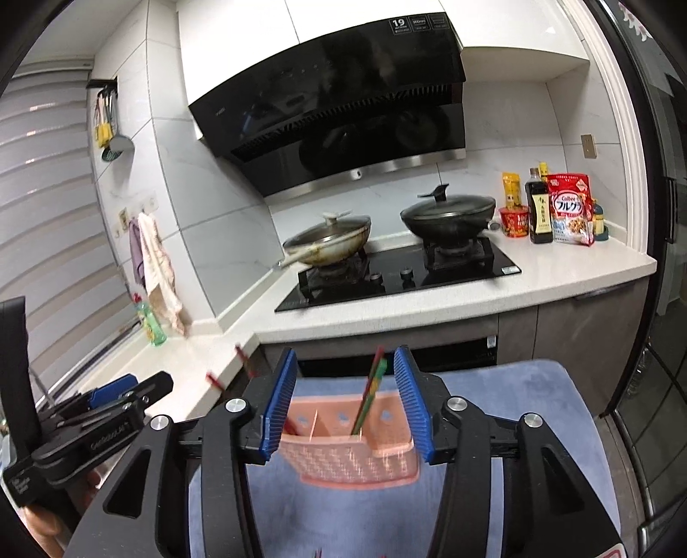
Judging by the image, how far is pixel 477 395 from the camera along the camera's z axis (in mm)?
407

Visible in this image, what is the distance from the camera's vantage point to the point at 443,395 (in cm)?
8.4

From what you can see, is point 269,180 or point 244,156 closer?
point 244,156

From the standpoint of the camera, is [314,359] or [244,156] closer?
[314,359]

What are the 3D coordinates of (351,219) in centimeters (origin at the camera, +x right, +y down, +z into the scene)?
(1.9, -23.8, 90.5)

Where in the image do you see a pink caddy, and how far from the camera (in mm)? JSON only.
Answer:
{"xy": [350, 457], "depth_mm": 269}

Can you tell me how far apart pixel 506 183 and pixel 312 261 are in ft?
2.805

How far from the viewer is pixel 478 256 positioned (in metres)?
0.768

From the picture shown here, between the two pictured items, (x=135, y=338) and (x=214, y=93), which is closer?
(x=214, y=93)

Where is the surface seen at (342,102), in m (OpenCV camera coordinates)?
(-0.008, -0.564, 0.666)

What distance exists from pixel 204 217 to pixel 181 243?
0.449ft

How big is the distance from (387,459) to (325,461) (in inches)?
3.06

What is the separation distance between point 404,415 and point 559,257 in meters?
0.722

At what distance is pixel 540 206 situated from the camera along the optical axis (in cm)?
69.3

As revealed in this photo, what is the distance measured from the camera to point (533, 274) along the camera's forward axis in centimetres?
59.3

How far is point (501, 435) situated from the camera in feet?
0.211

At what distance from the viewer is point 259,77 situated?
597 millimetres

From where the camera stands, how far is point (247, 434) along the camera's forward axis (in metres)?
0.068
